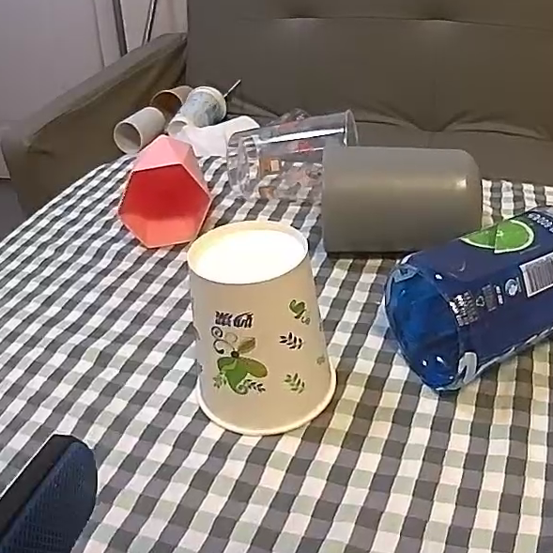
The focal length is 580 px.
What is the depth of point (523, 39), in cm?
105.2
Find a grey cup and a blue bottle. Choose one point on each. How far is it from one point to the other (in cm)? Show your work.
Grey cup: pixel (402, 198), depth ≈ 35.5 cm
Blue bottle: pixel (493, 294), depth ≈ 25.7 cm
Gap across the image ≈ 6.4 cm
Depth gap = 35.5 − 25.7 = 9.8 cm
Straight-line distance = √(gap across the image² + depth gap²) = √(6.4² + 9.8²) = 11.7 cm
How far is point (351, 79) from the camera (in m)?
1.18
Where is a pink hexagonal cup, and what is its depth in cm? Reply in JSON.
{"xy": [164, 202], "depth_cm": 39.5}
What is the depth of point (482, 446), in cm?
25.4
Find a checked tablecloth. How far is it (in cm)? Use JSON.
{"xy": [435, 518], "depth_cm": 22.3}
